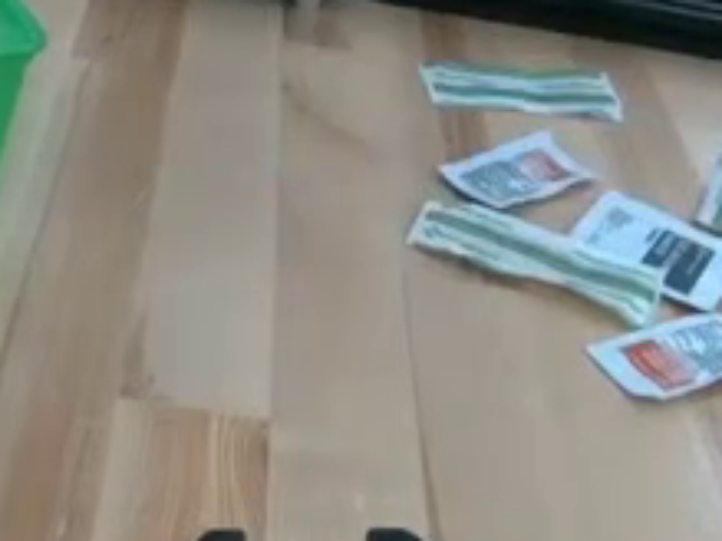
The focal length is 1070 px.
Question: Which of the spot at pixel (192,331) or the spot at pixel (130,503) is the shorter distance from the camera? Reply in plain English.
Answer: Depth-wise, of the spot at pixel (192,331) and the spot at pixel (130,503), the nearer is the spot at pixel (130,503).

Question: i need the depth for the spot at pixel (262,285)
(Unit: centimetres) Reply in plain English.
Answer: The range from the camera to the spot at pixel (262,285) is 35.5 cm.

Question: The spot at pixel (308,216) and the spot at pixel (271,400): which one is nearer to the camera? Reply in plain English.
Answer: From the camera's viewpoint, the closer of the spot at pixel (308,216) and the spot at pixel (271,400) is the spot at pixel (271,400).

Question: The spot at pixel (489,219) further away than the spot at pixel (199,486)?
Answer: Yep

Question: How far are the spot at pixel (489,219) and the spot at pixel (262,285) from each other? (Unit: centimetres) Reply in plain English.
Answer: Going straight from the spot at pixel (489,219) to the spot at pixel (262,285) covers 10.3 cm.

